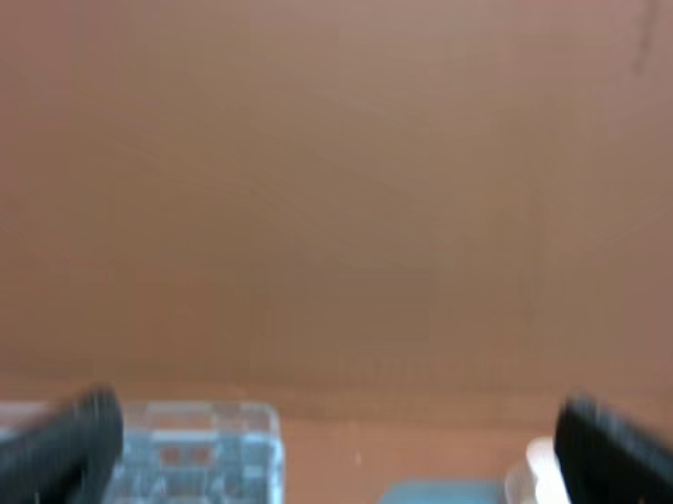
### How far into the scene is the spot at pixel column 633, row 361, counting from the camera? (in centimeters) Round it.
66 cm

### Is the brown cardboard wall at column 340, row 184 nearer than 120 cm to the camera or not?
yes

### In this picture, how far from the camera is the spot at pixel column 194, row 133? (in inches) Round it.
22 in

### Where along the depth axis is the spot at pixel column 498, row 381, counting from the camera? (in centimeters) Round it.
66 cm

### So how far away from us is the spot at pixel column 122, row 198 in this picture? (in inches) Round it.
23 in

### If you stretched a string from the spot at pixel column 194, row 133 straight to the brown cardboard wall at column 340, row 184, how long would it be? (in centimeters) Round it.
19 cm

